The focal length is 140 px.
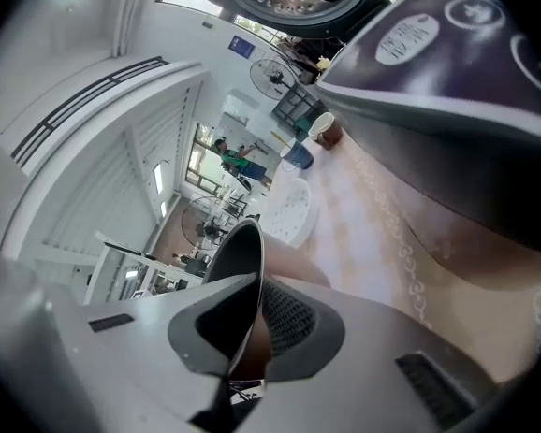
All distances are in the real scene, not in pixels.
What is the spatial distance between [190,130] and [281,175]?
13.678ft

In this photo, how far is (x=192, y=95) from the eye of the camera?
89.52 inches

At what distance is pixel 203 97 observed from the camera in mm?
2378

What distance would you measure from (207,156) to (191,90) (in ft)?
7.341

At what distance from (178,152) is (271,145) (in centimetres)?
327.4

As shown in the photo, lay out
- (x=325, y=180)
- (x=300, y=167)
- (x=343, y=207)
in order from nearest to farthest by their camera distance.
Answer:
1. (x=343, y=207)
2. (x=325, y=180)
3. (x=300, y=167)

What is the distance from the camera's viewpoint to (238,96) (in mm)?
2177

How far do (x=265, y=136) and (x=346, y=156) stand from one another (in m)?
2.790

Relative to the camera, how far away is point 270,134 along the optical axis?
2.578 metres

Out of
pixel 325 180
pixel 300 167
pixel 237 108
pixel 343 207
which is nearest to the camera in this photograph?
pixel 343 207

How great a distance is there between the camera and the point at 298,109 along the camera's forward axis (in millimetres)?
2341

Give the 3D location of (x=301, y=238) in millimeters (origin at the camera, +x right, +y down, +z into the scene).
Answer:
(67, 46, 298)

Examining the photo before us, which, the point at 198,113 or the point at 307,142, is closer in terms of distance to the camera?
the point at 307,142

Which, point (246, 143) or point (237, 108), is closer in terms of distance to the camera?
point (237, 108)

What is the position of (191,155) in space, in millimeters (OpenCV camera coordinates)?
(-2754, -2113, 4248)

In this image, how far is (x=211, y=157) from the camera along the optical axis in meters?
4.223

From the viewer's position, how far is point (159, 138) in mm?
2352

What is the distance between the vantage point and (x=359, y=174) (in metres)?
0.250

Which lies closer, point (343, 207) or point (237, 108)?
point (343, 207)

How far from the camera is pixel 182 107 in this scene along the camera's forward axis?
94.88 inches

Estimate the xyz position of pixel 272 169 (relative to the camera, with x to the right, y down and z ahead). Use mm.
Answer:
(66, -1191, 3477)

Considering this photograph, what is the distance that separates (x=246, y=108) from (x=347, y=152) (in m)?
2.869

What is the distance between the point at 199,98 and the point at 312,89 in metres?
2.463
